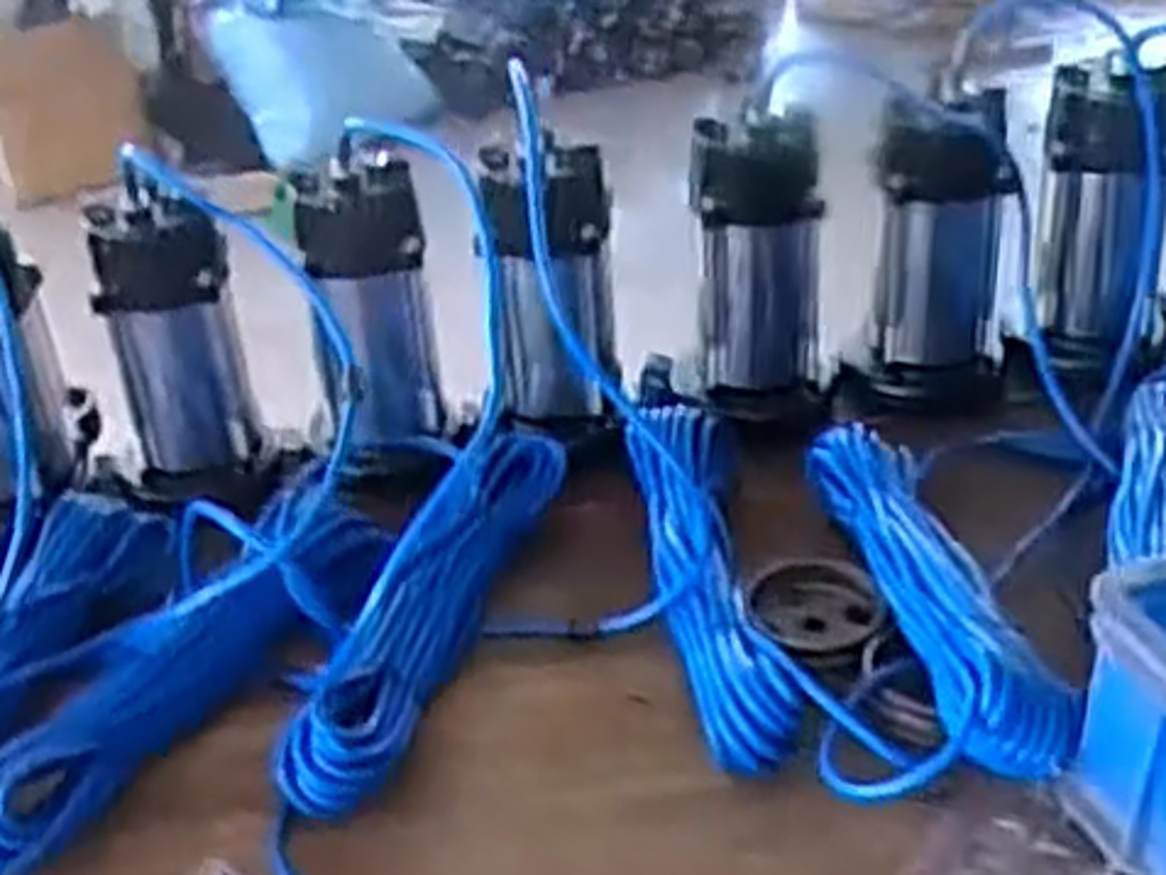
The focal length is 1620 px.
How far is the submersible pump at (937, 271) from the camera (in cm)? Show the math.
Opposite edges: (954, 122), (907, 410)
Actual size ≈ 21.8 cm
Apparent size = √((954 - 907)² + (410 - 122)²) = 292 px
Depth = focal length × actual size / apparent size = 1620 × 21.8 / 292 = 120.9 cm
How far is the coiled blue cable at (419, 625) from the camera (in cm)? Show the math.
Opposite edges: (535, 434), (300, 815)
Actual size ≈ 28.4 cm
Apparent size = √((535 - 300)² + (815 - 434)²) = 448 px
Depth = focal length × actual size / apparent size = 1620 × 28.4 / 448 = 102.7 cm
